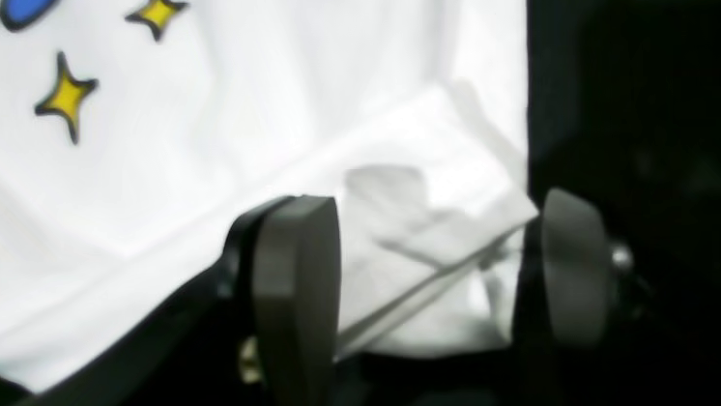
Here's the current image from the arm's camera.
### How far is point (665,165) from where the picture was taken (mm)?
137 millimeters.

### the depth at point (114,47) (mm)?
190 millimeters.

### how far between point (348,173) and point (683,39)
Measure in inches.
3.9 inches.

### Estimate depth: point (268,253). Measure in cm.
8.5 centimeters.

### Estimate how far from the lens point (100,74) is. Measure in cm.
19.2 centimeters.

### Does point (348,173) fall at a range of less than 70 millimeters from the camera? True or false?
False.

